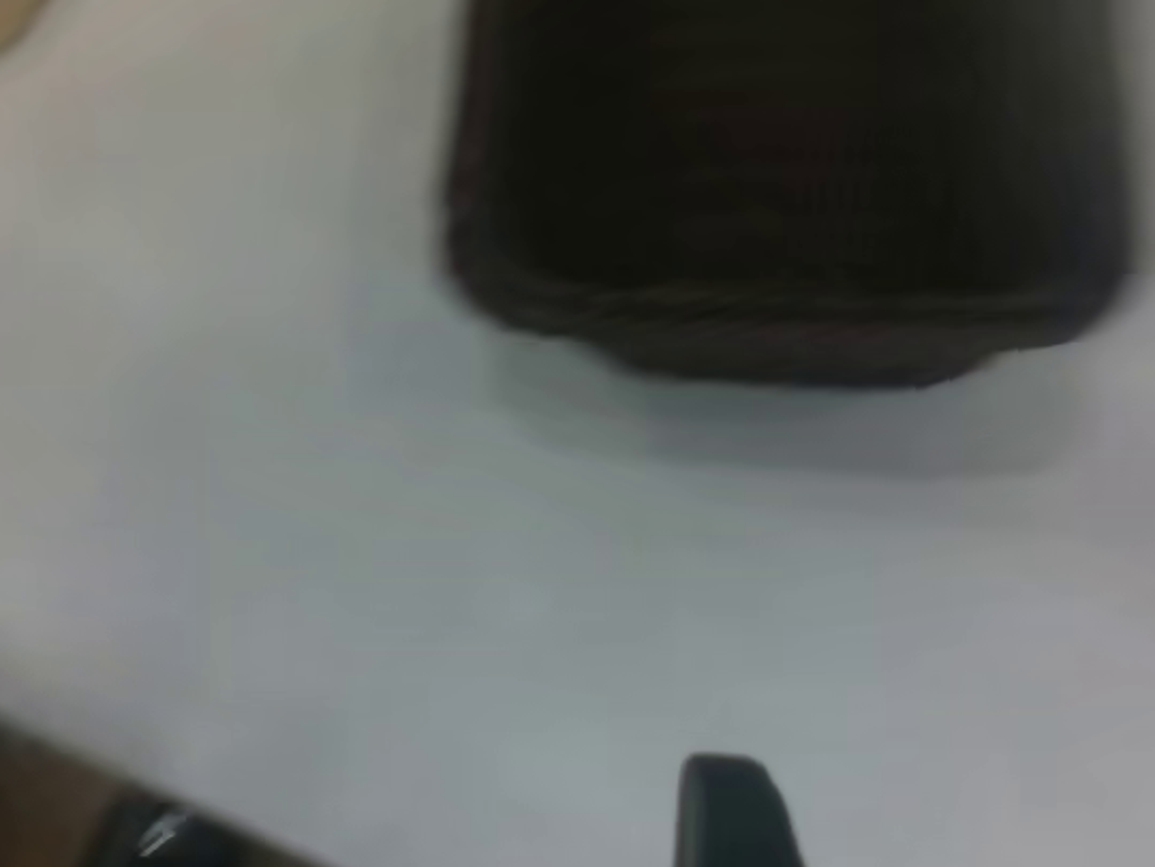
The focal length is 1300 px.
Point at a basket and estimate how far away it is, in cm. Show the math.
Location: (771, 322)
Opposite edges: (443, 194), (1130, 194)
Span in the image = 1130 - 443 = 687 px
Actual span: about 18.7 cm
Depth = focal length * actual span / span in the image = 1300 * 18.7 / 687 = 35.4 cm
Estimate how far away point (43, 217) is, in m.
0.546
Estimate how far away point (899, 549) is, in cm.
42.8
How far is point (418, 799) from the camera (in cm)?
43.1
